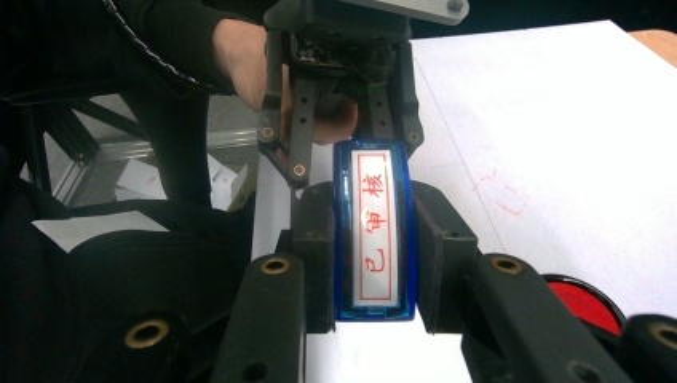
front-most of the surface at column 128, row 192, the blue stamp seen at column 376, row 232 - The blue stamp seen at column 376, row 232.
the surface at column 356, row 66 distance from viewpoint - 7 inches.
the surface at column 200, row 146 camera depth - 18 inches.
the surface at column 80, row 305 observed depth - 9 inches.
